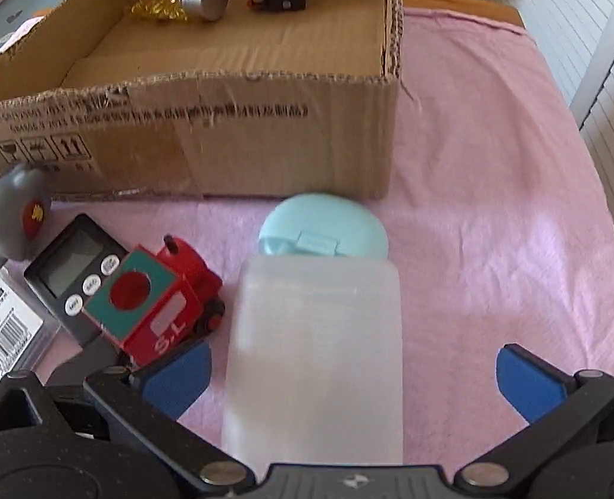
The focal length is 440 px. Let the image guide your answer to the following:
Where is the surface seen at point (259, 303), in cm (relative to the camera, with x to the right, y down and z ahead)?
(-1.7, 1.9, 15.9)

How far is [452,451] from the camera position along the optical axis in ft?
0.53

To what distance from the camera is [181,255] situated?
169 millimetres

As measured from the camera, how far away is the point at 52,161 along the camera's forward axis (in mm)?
217

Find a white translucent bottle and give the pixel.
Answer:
(314, 358)

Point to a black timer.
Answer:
(78,268)

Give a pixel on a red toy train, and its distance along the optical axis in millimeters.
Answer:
(156,304), 153 millimeters

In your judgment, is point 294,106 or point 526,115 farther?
point 526,115

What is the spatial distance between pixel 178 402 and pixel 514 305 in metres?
0.16

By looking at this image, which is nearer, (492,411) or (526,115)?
(492,411)

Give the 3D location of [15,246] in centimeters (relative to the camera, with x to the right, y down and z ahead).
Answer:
(-15.6, -0.1, 20.0)

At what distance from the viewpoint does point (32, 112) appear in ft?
0.61

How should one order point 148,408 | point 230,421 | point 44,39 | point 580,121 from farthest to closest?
1. point 580,121
2. point 44,39
3. point 230,421
4. point 148,408

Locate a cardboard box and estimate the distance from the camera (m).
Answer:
[192,125], 0.189 m

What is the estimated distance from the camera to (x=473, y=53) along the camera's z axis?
30.4 centimetres

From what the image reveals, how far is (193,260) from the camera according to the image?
0.17 m

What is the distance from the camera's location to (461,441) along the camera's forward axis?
16.3 cm

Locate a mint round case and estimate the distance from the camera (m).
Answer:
[323,233], 0.198 m

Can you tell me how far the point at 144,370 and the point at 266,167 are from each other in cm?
12.7

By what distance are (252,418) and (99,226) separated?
14.8 centimetres

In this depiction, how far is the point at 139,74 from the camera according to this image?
285mm

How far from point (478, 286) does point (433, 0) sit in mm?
303
